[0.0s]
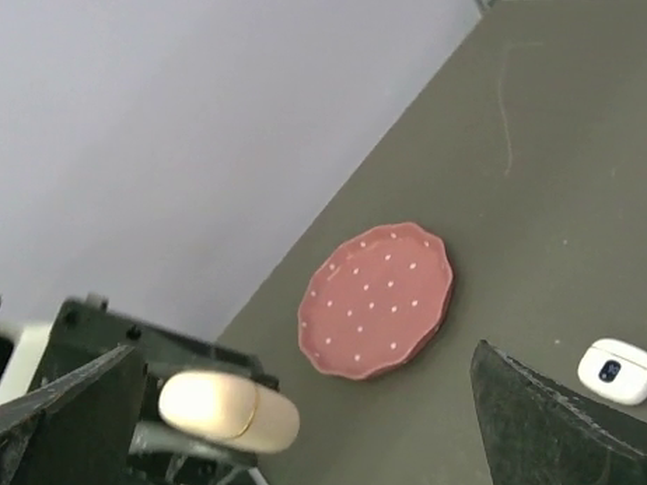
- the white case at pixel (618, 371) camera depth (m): 0.41
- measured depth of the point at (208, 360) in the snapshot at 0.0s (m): 0.23
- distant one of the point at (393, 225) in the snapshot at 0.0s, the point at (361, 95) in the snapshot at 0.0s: point at (361, 95) in the snapshot at 0.0s
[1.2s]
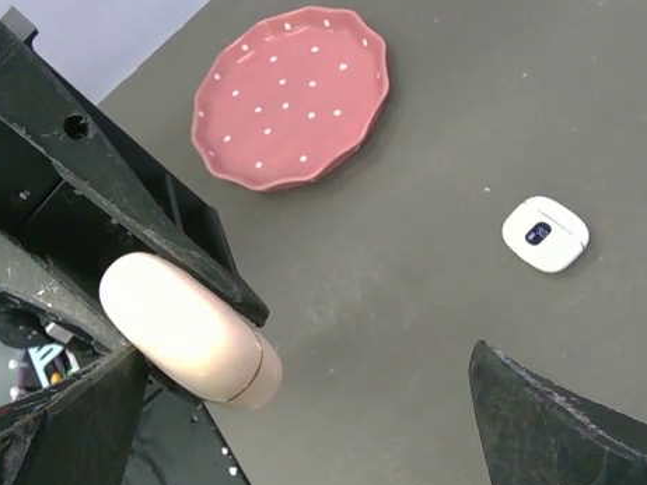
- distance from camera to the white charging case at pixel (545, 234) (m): 0.38
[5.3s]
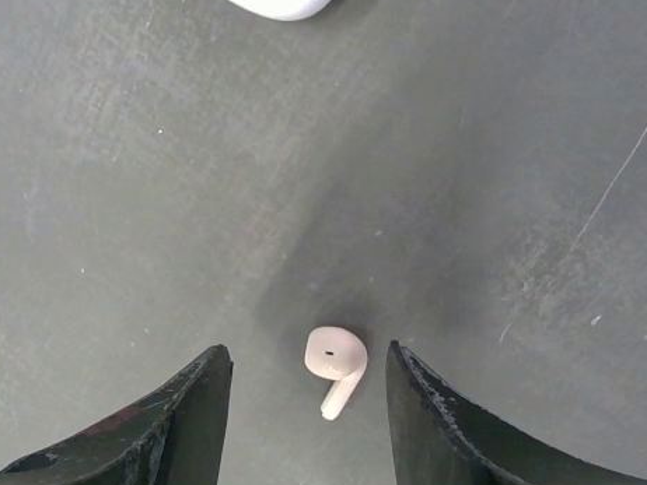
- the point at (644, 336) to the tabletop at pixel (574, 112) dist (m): 0.06
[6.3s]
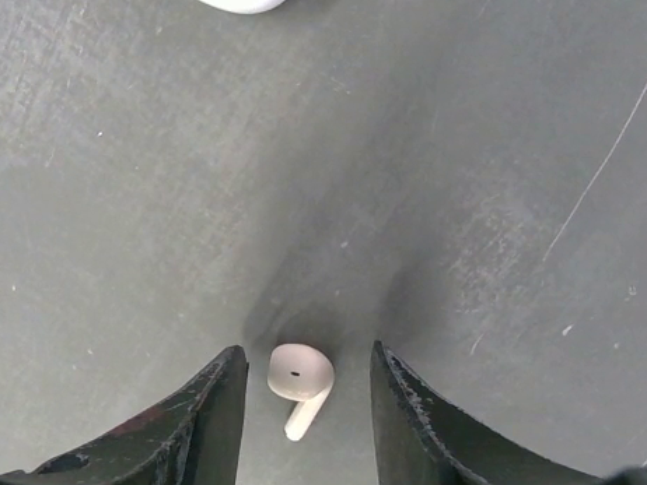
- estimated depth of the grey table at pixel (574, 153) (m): 0.13
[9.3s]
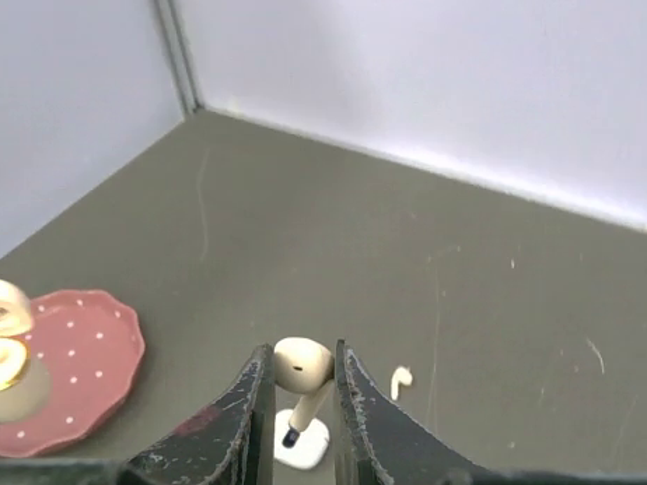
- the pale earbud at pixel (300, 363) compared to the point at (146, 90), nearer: pale earbud at pixel (300, 363)
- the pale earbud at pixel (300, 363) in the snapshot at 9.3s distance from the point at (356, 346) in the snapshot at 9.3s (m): 0.41
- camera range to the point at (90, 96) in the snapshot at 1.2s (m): 0.69
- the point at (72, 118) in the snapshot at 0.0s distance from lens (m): 0.64
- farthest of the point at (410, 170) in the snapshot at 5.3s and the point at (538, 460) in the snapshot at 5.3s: point at (410, 170) in the snapshot at 5.3s
